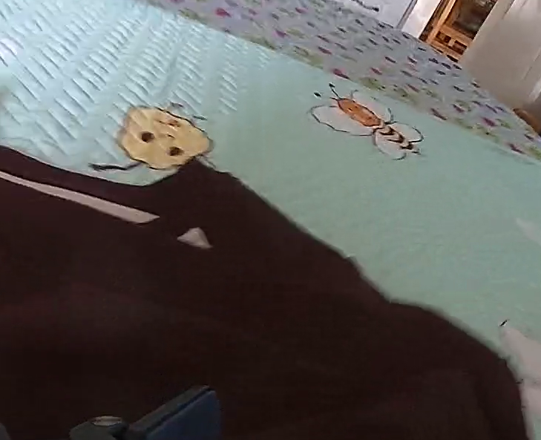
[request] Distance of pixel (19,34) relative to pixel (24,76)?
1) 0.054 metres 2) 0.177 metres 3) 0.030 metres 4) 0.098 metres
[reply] 4)
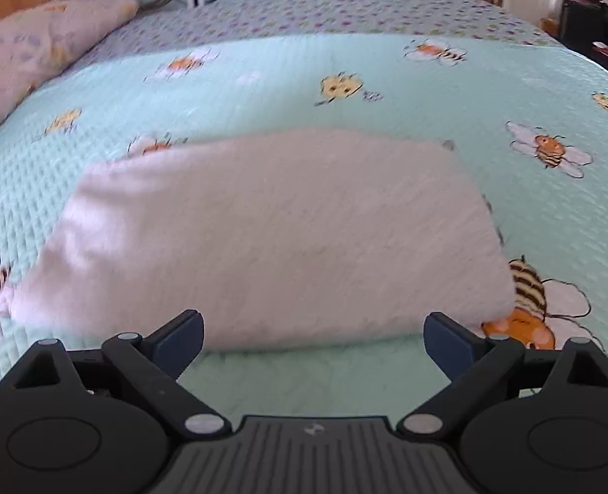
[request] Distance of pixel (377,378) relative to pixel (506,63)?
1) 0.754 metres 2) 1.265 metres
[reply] 1)
